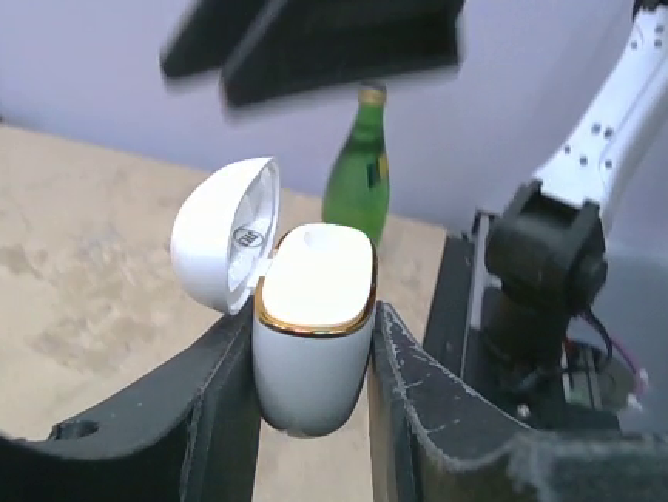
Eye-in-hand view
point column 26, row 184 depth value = 70.6cm.
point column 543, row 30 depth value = 66.3cm.
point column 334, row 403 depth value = 11.3cm.
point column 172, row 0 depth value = 75.9cm.
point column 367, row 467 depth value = 41.3cm.
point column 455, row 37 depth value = 20.2cm.
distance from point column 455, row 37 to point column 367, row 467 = 30.5cm.
